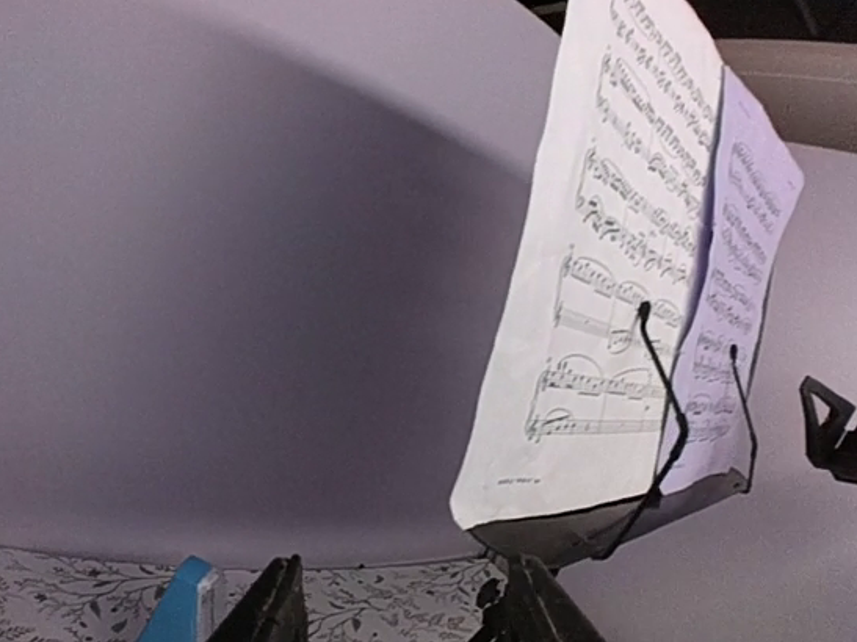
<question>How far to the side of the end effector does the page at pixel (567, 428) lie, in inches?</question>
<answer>2.8 inches to the right</answer>
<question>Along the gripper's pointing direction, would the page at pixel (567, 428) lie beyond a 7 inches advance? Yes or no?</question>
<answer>no</answer>
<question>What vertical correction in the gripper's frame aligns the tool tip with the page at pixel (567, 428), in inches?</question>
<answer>2.2 inches down</answer>
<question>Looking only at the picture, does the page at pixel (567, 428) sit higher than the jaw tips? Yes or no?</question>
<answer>yes</answer>
